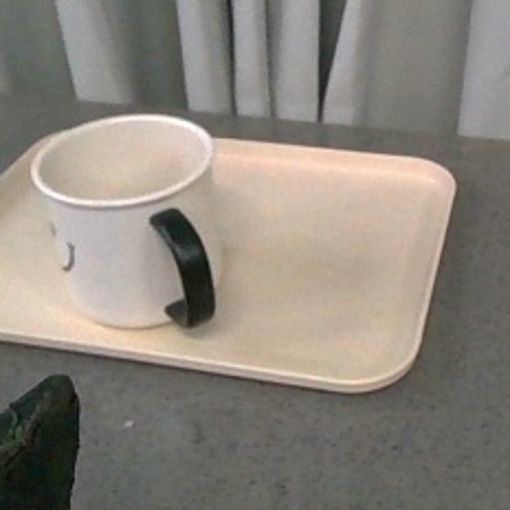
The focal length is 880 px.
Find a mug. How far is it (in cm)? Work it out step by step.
Location: (122, 179)
Edges: (118, 118), (136, 326)
Span in pixels = sqrt((136 - 118)^2 + (326 - 118)^2) = 209 px
Physical span ≈ 11.8 cm
Distance = focal length * physical span / span in pixels = 880 * 11.8 / 209 = 49.7 cm
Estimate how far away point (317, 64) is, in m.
0.672
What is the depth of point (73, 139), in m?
0.481
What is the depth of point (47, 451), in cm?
8.9
